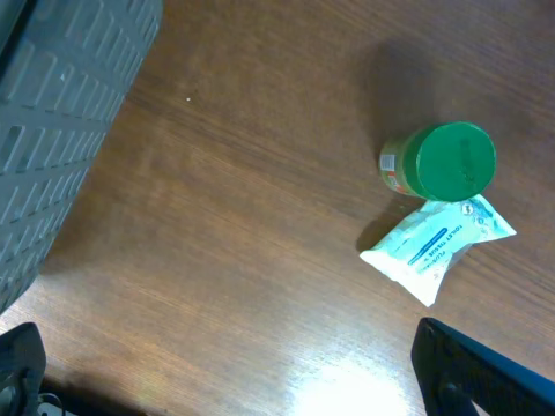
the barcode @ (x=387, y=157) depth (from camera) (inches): 14
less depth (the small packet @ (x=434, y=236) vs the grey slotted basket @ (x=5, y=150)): grey slotted basket
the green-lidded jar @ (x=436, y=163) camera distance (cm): 30
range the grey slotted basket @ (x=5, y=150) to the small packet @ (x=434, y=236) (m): 0.35
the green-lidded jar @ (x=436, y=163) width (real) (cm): 6
